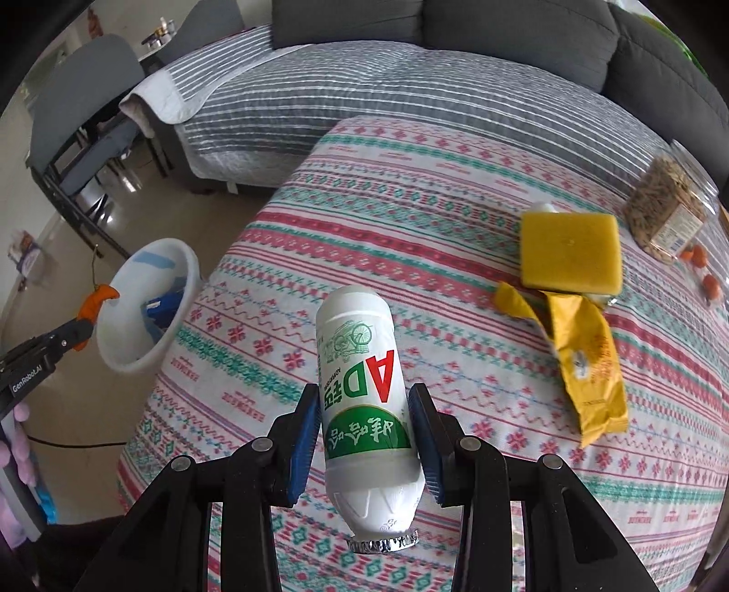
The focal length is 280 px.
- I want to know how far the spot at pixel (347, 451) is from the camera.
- 8.7 cm
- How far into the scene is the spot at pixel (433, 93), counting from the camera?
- 31.3 cm
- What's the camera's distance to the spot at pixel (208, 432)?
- 17.7 cm
